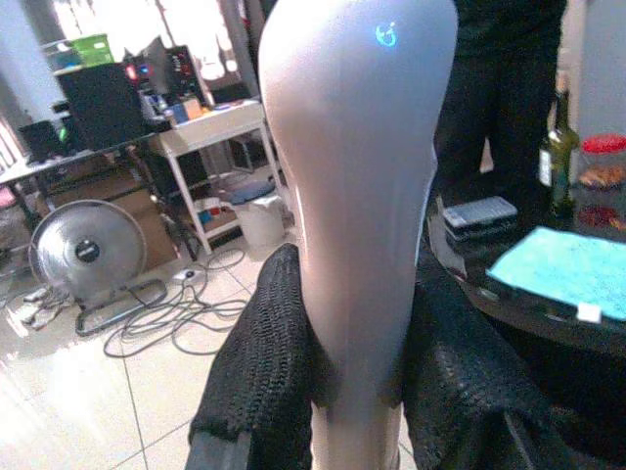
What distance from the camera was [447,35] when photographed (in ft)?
0.20

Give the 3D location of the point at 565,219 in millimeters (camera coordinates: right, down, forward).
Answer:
(549, -40, 880)

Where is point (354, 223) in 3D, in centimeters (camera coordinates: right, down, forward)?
(0.6, -0.2, 5.9)

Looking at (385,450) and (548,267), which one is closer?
(385,450)

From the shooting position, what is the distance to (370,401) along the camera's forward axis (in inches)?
2.98

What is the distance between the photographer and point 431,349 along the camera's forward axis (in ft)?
0.21

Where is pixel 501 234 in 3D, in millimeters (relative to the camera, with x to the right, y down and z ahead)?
(409, -7, 888)

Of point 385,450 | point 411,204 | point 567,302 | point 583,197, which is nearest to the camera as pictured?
point 411,204

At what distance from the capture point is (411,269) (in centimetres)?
6.5

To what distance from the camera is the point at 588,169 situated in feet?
3.19

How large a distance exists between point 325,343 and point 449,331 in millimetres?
21

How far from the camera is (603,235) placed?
0.80 metres

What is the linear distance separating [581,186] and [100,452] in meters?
1.46

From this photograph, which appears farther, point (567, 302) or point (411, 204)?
point (567, 302)

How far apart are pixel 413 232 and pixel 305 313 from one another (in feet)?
0.07

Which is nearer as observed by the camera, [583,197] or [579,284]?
[579,284]

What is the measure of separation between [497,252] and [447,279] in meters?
0.84

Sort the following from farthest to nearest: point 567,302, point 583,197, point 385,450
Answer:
point 583,197, point 567,302, point 385,450

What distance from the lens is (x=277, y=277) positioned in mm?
71

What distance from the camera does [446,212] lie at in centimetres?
95.0

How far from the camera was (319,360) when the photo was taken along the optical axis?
0.07 meters

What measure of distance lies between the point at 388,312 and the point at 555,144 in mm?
930
